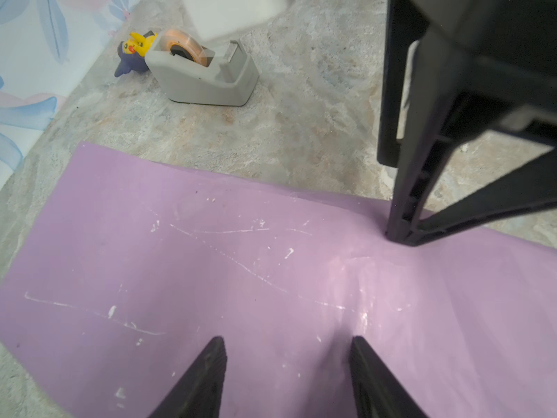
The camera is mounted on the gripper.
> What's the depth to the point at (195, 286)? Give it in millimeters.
around 126 mm
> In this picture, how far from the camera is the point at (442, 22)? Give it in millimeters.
around 49 mm
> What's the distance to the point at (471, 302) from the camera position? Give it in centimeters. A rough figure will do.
around 9 cm
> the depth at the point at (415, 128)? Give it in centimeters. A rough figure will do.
around 6 cm
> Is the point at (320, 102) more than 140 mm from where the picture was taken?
yes
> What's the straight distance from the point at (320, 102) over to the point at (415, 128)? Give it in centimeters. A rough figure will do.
around 21 cm
